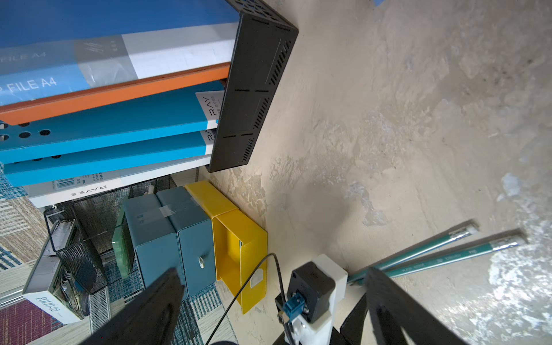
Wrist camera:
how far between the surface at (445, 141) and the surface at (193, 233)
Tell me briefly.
About 44.6 centimetres, straight-line.
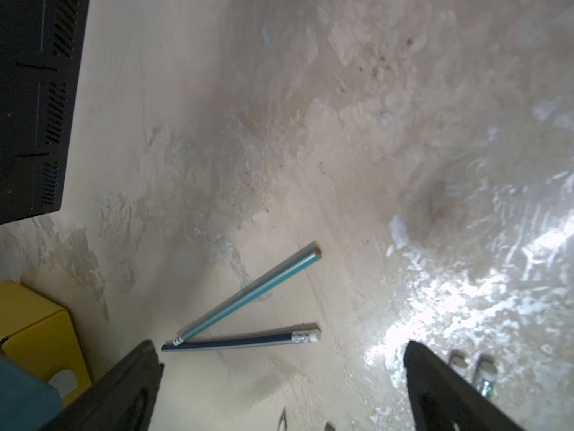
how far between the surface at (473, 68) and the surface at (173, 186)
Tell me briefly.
About 19.6 centimetres, straight-line.
